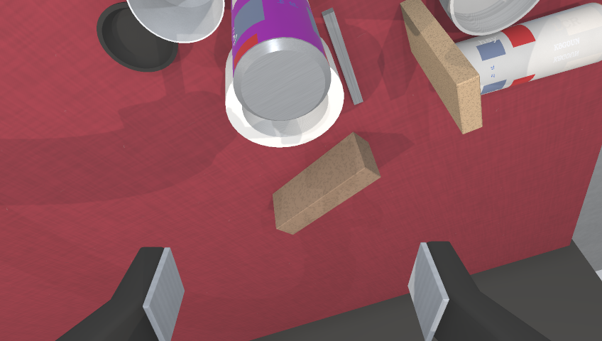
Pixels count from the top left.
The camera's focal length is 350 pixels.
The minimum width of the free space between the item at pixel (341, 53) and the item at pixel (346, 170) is 0.046 meters.
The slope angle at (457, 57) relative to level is 90 deg.
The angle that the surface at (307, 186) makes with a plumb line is 0 deg.
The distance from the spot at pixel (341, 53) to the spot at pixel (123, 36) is 0.186 meters.
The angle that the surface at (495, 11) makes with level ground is 85 deg.
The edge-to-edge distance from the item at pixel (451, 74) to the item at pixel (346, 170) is 0.110 meters.
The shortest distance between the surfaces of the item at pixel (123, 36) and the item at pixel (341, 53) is 0.121 meters.
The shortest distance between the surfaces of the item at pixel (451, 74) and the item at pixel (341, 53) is 0.054 meters.
